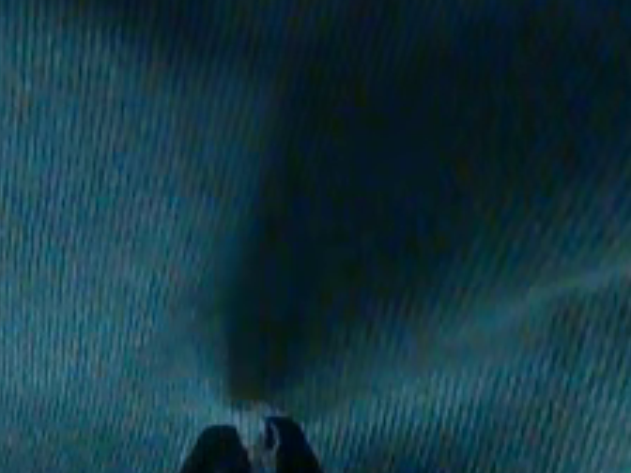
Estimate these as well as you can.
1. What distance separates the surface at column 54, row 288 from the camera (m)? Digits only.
0.101
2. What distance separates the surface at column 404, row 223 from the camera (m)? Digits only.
0.090
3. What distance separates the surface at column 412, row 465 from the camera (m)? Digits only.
0.108
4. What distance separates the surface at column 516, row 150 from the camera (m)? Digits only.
0.085
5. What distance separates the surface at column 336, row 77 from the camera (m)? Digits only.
0.084
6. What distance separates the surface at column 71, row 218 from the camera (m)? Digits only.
0.096
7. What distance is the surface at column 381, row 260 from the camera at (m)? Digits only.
0.093
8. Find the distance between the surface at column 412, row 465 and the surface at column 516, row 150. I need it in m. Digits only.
0.042
